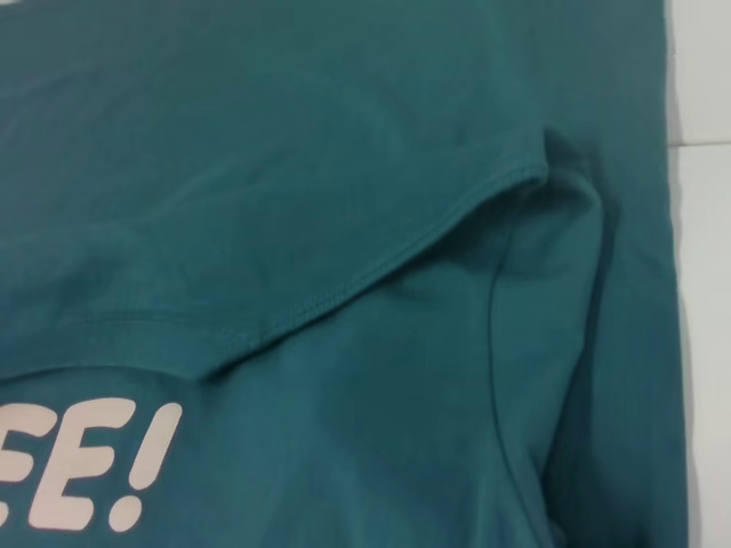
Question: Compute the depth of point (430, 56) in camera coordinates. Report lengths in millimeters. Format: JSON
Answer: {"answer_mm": 369}

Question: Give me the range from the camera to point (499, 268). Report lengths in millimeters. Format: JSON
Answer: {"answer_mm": 273}

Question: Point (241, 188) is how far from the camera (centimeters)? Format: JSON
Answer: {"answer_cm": 34.9}

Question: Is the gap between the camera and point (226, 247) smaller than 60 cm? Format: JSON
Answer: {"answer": true}

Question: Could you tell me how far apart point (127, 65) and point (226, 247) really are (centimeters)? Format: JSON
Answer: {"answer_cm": 19.6}

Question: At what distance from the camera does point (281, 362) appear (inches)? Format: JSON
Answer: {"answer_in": 10.9}

